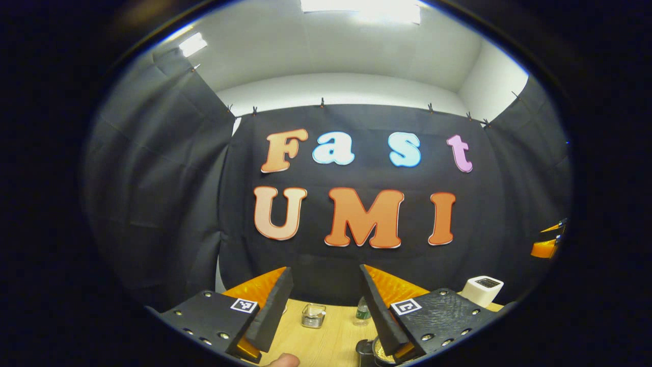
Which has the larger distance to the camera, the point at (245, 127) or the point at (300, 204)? point at (245, 127)
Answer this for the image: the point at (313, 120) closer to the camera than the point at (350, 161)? No.
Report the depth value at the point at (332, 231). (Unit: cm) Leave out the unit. 67.8
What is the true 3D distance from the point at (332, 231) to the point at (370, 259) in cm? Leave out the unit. 22.6
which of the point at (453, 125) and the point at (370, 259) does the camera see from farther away point at (453, 125)
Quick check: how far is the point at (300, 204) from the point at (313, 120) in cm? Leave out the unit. 59.4
